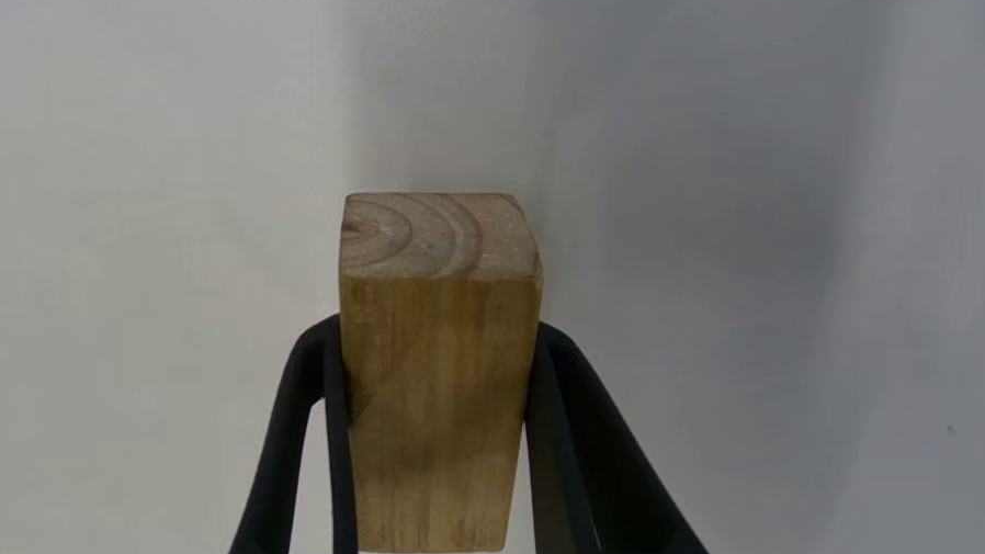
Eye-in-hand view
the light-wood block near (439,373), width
0.029 metres
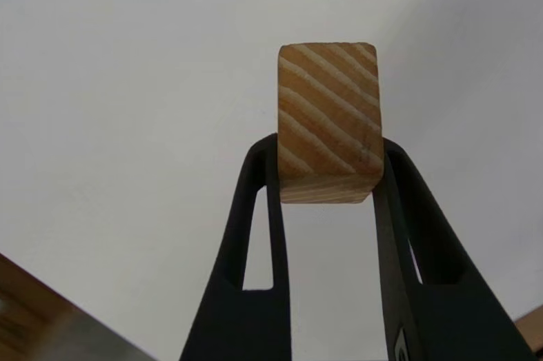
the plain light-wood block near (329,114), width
0.026 metres
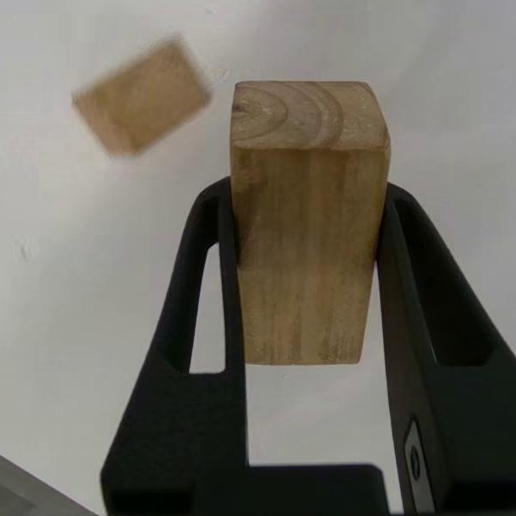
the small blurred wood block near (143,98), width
0.030 metres
